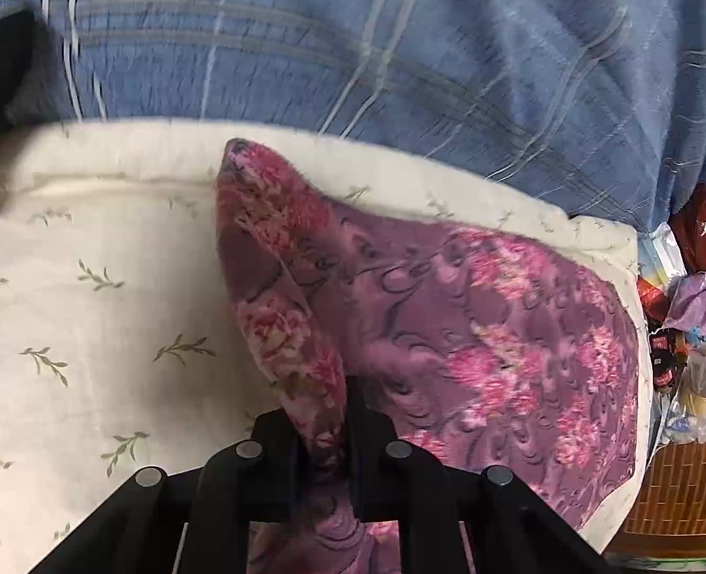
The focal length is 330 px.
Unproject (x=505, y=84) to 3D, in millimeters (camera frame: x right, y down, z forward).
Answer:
(98, -127, 163)

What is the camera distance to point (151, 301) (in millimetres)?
137

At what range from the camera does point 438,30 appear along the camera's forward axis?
128 millimetres

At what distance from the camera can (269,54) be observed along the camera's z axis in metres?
0.12

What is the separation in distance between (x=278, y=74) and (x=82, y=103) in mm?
100

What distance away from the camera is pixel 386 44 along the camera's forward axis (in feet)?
0.43

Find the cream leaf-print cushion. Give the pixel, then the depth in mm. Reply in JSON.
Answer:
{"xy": [88, 325], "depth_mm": 118}

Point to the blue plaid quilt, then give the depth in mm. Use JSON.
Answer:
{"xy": [393, 46], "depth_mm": 134}

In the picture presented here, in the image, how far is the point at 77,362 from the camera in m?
0.11

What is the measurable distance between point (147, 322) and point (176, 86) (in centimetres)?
11.5

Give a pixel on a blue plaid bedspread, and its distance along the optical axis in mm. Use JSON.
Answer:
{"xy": [446, 57], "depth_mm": 144}

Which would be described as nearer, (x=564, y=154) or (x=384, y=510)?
(x=384, y=510)

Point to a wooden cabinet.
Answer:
(683,486)

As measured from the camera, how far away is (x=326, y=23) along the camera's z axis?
4.57 inches

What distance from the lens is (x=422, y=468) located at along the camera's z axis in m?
0.07

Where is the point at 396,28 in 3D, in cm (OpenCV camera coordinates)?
(2.5, -12.7, 12.5)

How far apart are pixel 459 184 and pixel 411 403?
0.17 m

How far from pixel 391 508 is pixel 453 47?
20.1 centimetres

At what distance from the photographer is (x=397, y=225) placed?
20.6 cm

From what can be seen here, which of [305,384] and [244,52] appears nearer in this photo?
[305,384]

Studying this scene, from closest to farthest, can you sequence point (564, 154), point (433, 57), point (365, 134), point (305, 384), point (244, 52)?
point (305, 384) → point (244, 52) → point (433, 57) → point (365, 134) → point (564, 154)

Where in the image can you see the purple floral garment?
(490,357)
